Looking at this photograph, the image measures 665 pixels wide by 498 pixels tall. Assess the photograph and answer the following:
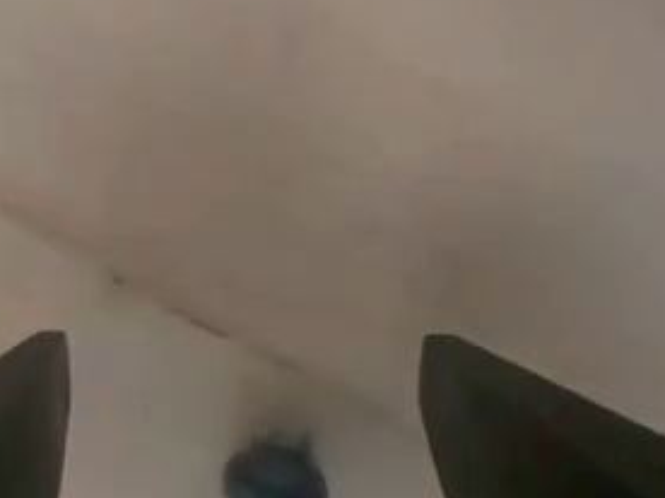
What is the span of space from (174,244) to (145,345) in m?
0.016

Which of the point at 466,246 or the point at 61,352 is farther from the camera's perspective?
the point at 466,246

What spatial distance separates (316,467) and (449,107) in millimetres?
58

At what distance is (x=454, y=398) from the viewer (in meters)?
0.098

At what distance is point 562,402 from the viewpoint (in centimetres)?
8.3

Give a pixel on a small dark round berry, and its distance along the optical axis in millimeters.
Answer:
[273,489], 120 millimeters

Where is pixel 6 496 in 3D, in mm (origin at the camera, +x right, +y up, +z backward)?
(-29, -22, -66)

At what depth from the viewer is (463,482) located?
9.8 centimetres

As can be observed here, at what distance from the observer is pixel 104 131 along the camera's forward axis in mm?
110

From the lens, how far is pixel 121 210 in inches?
4.44

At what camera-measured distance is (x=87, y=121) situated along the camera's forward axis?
0.110 m

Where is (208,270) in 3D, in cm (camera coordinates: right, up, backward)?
(-1.9, -0.3, -11.6)

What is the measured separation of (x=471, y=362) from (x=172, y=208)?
0.156 feet

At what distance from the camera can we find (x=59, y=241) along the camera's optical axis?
11.3 centimetres

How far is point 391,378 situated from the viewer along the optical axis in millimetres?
122

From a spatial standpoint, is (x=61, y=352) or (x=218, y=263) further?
(x=218, y=263)
